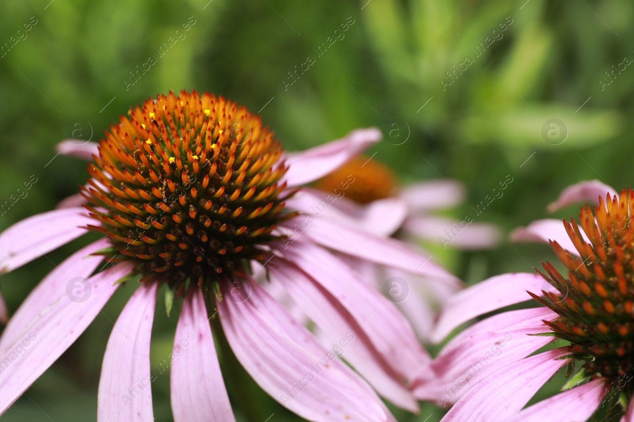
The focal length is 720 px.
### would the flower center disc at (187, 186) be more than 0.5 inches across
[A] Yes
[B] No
A

